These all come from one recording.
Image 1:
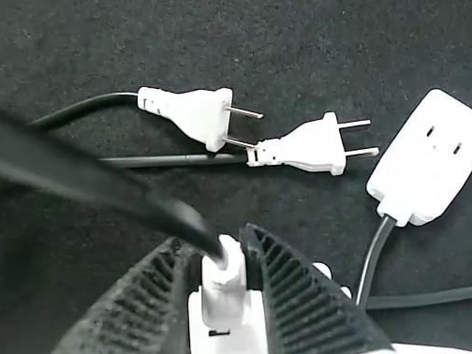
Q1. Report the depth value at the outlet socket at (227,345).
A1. About 5.4 inches

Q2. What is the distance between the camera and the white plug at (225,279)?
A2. About 4.5 inches

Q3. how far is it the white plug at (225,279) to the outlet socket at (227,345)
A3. About 1.4 inches

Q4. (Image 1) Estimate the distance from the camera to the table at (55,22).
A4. About 7.7 inches

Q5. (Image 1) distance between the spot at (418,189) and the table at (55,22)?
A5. About 6.7 inches

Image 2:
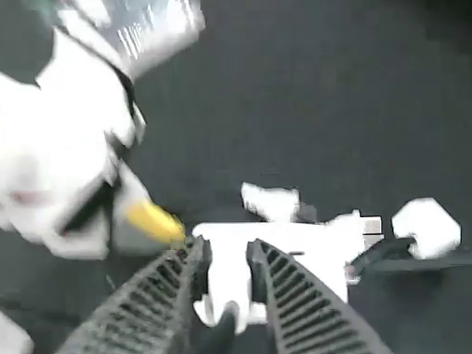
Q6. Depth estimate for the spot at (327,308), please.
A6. About 3.7 inches

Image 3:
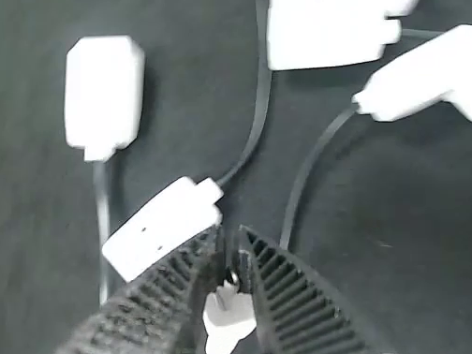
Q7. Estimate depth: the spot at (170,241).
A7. About 7.7 inches

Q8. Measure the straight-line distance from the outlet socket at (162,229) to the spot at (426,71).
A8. About 5.4 inches

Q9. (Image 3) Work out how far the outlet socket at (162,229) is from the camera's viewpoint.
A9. About 7.8 inches

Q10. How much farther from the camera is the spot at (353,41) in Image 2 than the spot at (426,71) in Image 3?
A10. 8.2 inches

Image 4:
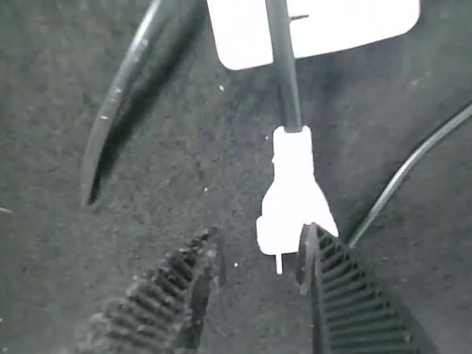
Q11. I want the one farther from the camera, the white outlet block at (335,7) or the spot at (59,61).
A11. The spot at (59,61)

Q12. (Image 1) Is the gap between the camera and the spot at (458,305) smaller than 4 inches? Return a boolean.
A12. False

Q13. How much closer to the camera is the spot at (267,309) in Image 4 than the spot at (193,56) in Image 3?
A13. 3.1 inches

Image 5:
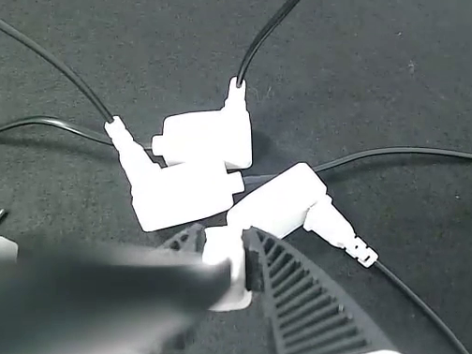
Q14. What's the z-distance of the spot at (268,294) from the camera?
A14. About 4.0 inches

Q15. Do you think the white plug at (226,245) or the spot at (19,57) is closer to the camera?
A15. The white plug at (226,245)

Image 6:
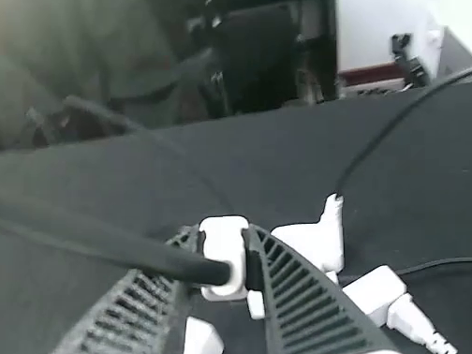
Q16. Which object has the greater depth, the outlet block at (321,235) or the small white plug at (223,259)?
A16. The outlet block

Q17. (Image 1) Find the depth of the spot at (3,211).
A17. About 6.5 inches

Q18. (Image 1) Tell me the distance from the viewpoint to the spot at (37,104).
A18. About 7.1 inches

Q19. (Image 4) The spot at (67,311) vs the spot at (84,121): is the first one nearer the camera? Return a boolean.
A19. False

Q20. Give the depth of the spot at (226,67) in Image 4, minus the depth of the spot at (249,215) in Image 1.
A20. -1.7 inches

